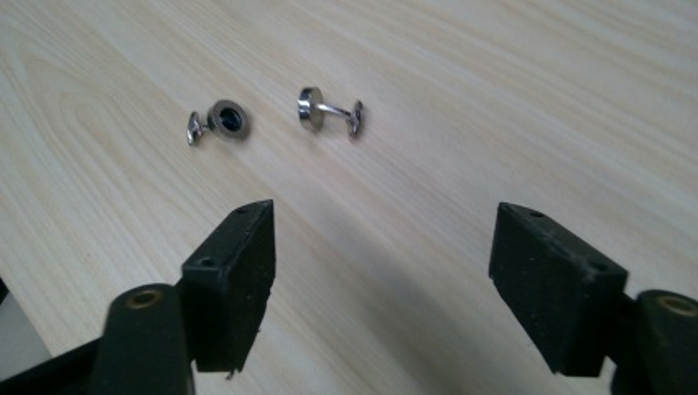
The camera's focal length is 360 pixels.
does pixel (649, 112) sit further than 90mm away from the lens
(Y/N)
Y
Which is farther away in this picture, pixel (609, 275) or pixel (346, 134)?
pixel (346, 134)
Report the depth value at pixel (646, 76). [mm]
155
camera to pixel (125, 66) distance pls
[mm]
188
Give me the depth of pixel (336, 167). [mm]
156
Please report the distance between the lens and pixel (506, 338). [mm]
127
